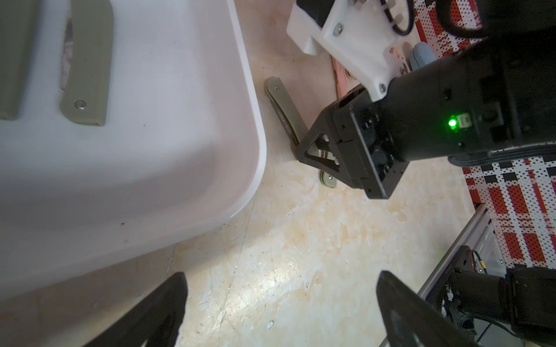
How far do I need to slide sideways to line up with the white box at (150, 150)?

10.1 centimeters to the left

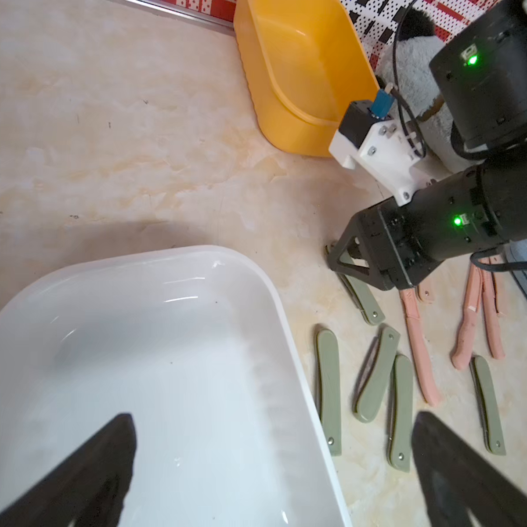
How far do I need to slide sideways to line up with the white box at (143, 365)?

9.4 centimeters to the left

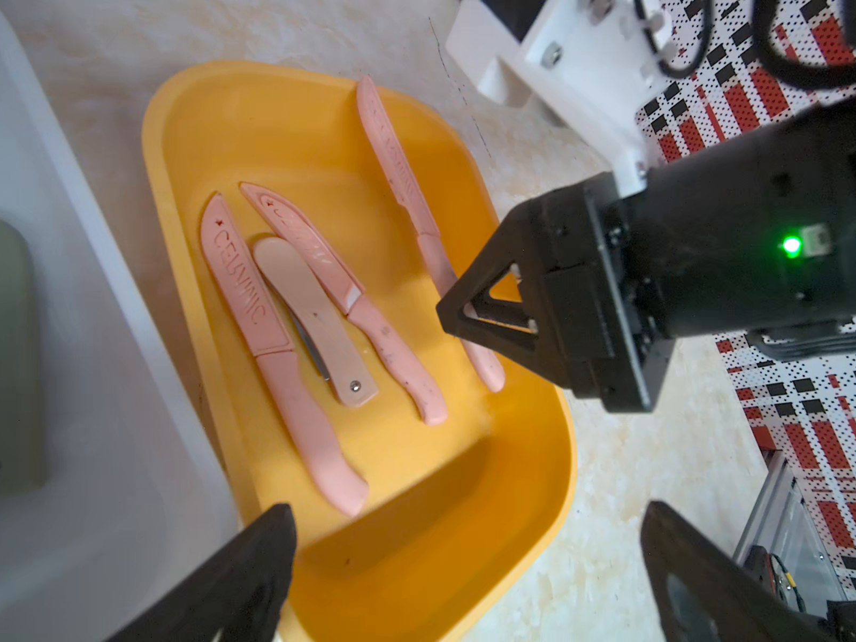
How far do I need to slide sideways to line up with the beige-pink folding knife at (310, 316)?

8.6 centimeters to the left

